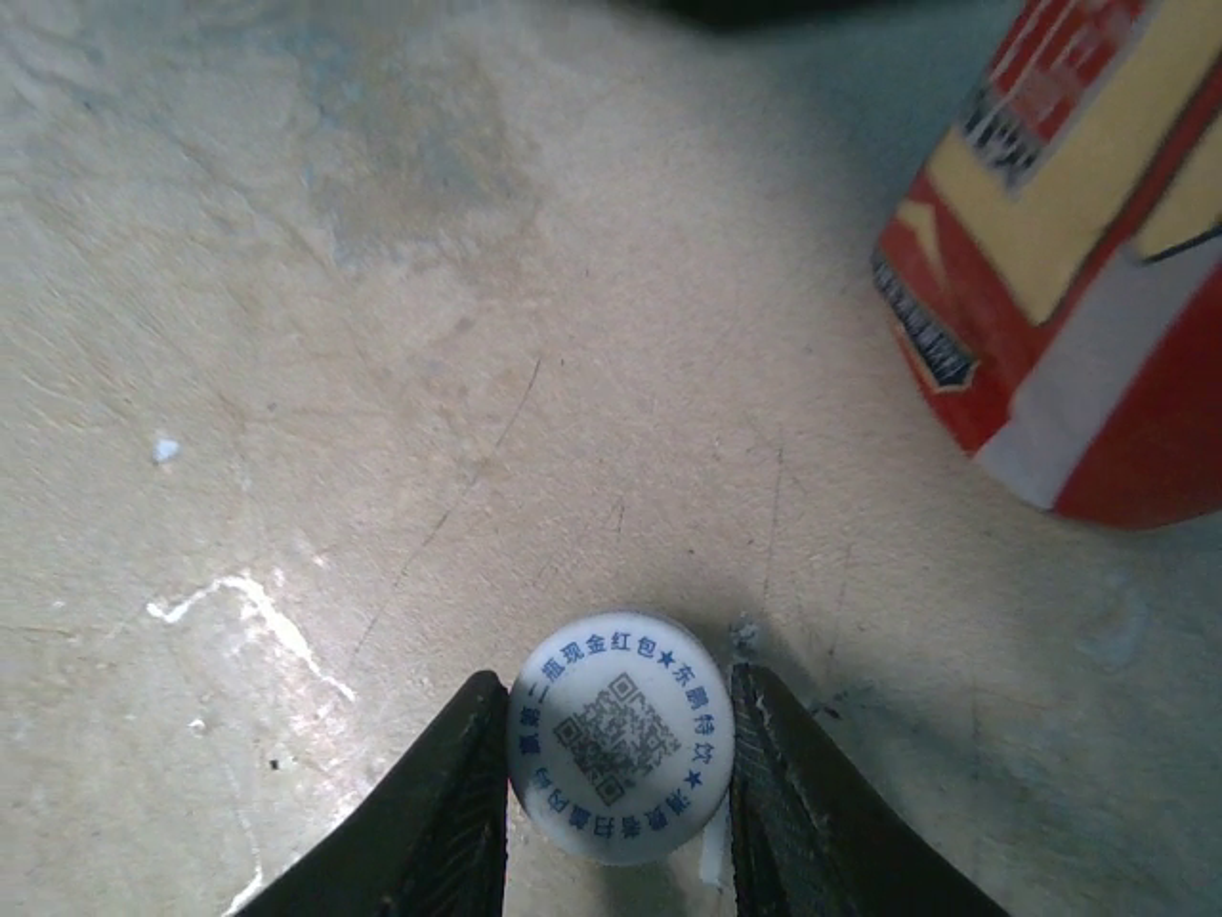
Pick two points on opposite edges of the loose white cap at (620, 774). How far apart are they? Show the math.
Physical size ≈ 2.9 cm
Edges: (620, 612), (620, 864)
Apparent size = 864 − 612 = 252 px
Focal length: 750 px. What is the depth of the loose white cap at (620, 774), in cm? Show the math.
Distance = focal length × physical size ÷ apparent size = 750 × 2.9 ÷ 252 = 8.6 cm
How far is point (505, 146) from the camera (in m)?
0.14
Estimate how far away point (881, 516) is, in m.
0.12
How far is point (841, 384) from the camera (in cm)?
12.6
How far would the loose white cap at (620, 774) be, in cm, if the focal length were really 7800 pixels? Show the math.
Distance = focal length × physical size ÷ apparent size = 7800 × 2.9 ÷ 252 = 89.8 cm
